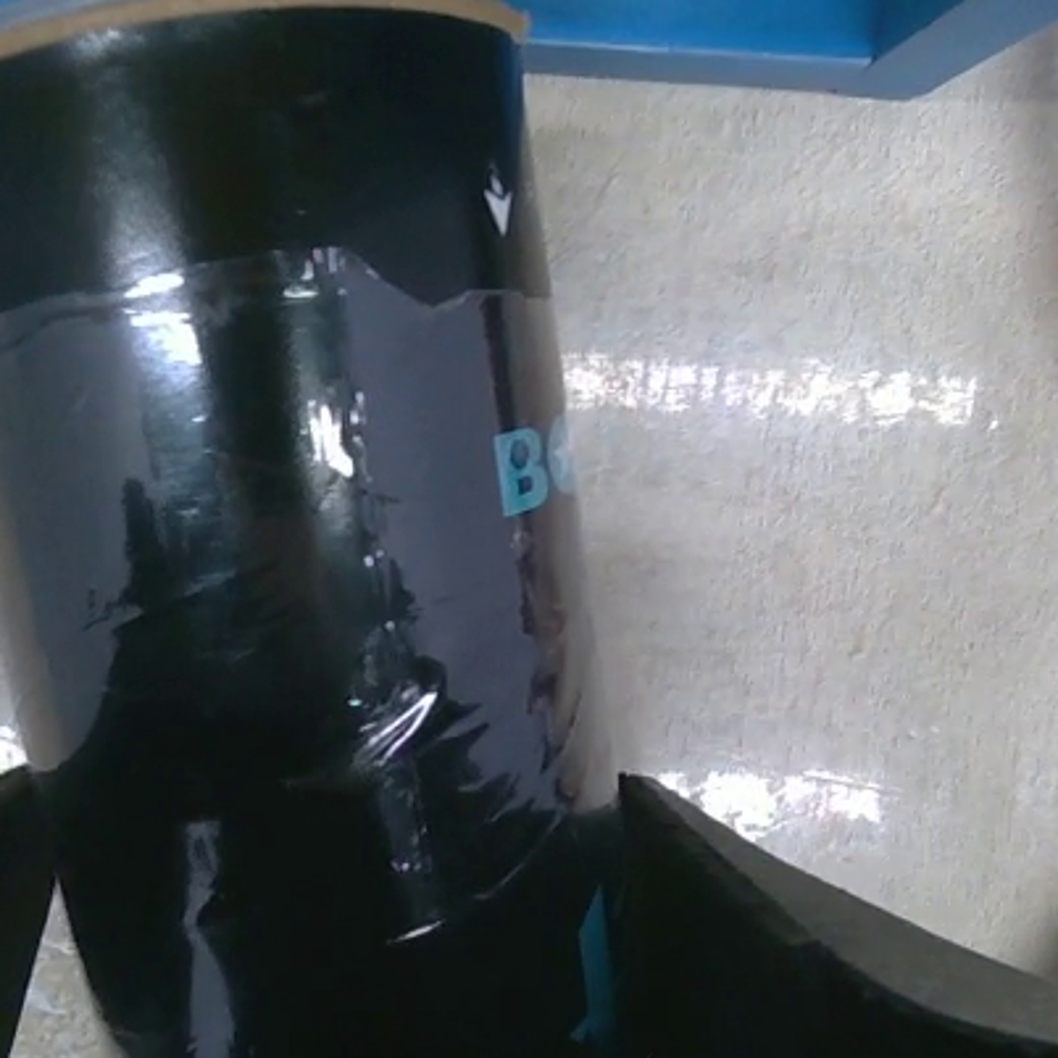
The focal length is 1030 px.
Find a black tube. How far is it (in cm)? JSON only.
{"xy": [225, 240], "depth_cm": 8.2}
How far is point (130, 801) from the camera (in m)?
0.097
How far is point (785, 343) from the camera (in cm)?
14.5
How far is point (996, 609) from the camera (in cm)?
15.3
